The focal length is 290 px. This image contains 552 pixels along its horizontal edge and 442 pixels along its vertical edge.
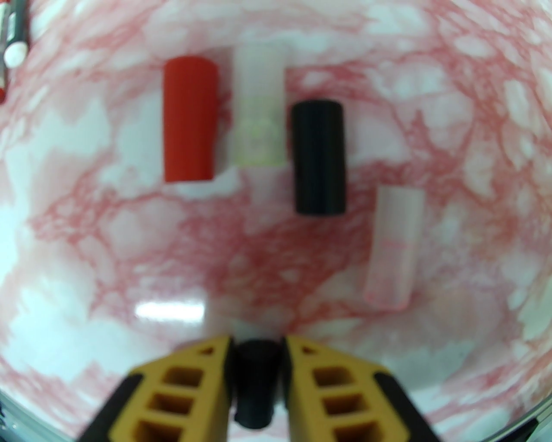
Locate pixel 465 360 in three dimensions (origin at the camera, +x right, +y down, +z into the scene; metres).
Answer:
(0.089, 0.066, 0.084)

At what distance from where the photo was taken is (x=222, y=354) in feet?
0.25

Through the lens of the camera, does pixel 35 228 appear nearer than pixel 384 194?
No

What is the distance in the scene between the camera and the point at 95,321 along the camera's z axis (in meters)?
0.10

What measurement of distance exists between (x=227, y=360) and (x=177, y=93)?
0.08 m

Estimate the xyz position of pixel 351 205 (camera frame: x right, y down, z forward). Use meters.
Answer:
(0.028, -0.001, 0.086)

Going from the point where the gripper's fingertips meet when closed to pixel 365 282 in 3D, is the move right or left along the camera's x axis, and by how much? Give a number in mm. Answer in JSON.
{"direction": "right", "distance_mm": 33}

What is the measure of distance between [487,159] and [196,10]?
121mm

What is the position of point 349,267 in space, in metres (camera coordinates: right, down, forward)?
(0.029, 0.019, 0.088)

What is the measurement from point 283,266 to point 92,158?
8.2cm

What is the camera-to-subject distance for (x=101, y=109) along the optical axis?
9.5 cm

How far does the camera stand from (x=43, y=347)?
0.12 m

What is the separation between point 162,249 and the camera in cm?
9.6

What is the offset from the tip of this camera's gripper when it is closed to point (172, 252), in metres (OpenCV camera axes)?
(-0.032, -0.034, 0.006)

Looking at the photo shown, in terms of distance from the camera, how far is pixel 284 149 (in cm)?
8.2

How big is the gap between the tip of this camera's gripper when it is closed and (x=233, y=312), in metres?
0.02

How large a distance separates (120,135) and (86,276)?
0.06 m

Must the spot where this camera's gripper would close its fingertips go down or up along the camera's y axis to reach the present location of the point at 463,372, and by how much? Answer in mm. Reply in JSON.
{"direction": "down", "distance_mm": 24}

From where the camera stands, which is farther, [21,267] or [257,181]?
[21,267]

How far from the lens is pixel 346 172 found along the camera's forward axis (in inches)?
3.03

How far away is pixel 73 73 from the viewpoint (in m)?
0.10

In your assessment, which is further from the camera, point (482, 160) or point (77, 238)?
point (77, 238)

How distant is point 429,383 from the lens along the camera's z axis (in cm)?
8.7

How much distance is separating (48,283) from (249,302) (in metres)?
0.10

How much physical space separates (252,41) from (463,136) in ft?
0.26
